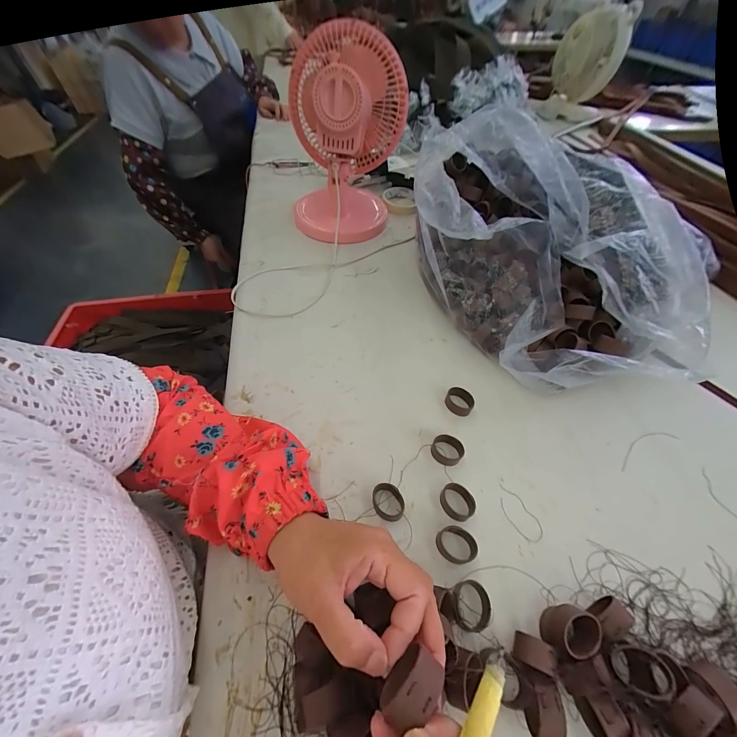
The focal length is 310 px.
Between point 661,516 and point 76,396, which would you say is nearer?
point 76,396

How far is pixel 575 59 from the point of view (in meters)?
0.91

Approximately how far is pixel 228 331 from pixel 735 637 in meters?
1.05

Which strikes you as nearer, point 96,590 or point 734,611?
point 96,590

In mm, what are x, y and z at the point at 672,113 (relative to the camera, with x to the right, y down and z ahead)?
(1002, -839, 1025)

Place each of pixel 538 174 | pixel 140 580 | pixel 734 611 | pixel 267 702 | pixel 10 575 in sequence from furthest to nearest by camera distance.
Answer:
pixel 538 174, pixel 734 611, pixel 267 702, pixel 140 580, pixel 10 575

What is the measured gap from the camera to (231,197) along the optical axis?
978mm

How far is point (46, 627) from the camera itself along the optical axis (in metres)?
0.15

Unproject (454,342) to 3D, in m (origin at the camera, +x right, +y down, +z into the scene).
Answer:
(0.131, -0.040, 0.474)

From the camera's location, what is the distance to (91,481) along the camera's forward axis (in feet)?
0.71

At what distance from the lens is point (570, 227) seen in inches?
17.07

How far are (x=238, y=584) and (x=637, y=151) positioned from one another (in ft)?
4.15

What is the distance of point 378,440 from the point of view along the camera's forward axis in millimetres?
369

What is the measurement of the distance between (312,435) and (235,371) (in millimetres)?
140

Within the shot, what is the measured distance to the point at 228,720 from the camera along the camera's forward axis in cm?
22.7

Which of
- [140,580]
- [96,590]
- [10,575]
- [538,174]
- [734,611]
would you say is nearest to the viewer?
[10,575]

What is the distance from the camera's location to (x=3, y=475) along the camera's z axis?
0.16 meters

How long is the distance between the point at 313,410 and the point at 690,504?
42.4cm

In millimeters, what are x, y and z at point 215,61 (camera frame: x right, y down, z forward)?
(-353, -709, 719)

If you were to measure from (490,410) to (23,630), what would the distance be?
0.41 m

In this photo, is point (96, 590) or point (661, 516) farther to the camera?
point (661, 516)

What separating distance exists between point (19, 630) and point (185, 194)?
112.7 centimetres

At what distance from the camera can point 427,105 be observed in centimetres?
81.4
